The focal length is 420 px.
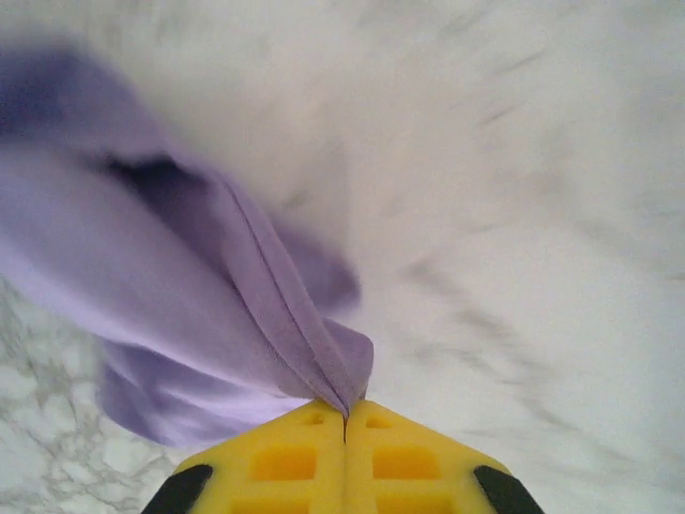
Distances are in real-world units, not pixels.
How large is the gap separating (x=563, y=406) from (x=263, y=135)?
234mm

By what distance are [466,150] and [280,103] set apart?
0.375ft

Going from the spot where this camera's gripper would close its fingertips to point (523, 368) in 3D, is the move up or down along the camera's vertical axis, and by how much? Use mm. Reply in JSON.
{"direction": "down", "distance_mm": 25}

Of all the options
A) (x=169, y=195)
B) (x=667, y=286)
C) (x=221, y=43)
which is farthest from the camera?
(x=221, y=43)

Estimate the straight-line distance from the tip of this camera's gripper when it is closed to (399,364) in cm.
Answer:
15.7

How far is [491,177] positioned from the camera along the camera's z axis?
0.783ft

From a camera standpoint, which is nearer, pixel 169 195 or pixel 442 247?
pixel 169 195

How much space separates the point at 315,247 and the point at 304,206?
0.026 meters

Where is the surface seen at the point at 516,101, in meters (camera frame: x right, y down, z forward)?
(0.099, -0.090, 0.237)

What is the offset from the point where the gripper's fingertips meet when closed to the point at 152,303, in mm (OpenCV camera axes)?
(-62, -22, 42)

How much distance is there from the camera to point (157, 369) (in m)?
0.202

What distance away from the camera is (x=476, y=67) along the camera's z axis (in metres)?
0.240

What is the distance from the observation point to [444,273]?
0.793ft

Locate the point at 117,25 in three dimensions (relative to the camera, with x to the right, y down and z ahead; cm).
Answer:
(-14.6, -15.3, 27.1)

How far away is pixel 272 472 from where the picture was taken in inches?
2.85

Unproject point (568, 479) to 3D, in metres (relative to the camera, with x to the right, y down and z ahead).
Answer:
(0.126, 0.122, 0.232)

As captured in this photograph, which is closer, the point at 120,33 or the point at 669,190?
the point at 669,190

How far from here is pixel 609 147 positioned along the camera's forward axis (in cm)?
23.0

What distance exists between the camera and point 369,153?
248 millimetres

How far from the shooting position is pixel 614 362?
0.751 feet

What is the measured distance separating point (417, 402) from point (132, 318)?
0.549ft

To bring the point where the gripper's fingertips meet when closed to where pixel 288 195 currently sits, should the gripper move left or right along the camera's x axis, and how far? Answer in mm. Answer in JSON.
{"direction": "left", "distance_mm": 33}

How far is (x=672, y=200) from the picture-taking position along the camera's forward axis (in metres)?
0.226

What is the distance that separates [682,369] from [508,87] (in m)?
0.181

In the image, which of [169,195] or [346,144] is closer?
[169,195]

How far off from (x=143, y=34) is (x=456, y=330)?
269 mm

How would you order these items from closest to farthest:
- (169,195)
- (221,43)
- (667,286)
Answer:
(169,195) < (667,286) < (221,43)
